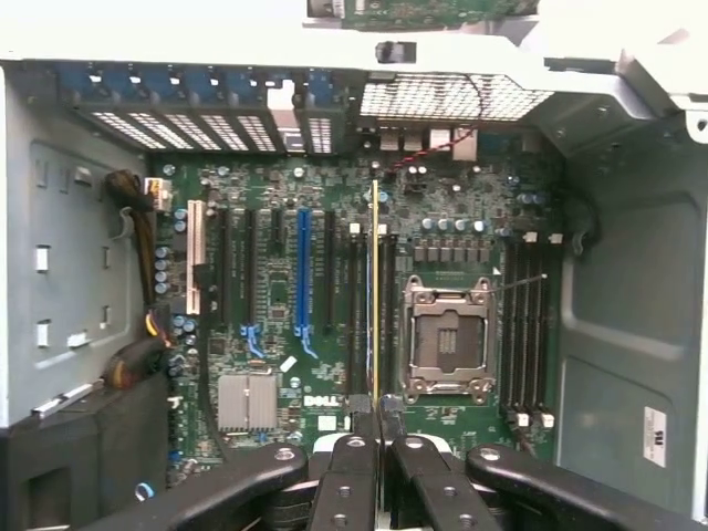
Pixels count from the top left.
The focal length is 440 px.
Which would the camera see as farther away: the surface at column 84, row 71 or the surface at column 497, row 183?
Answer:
The surface at column 497, row 183.
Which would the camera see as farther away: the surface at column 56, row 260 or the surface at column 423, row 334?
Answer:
The surface at column 423, row 334.
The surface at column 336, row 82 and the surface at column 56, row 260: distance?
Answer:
17.5 centimetres.
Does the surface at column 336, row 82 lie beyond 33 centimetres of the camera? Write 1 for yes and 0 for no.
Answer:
0
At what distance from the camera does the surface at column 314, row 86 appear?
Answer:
22.2 centimetres.
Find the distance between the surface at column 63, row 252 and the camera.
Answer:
23.6 centimetres.
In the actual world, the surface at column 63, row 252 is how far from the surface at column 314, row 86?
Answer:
16.3 centimetres.
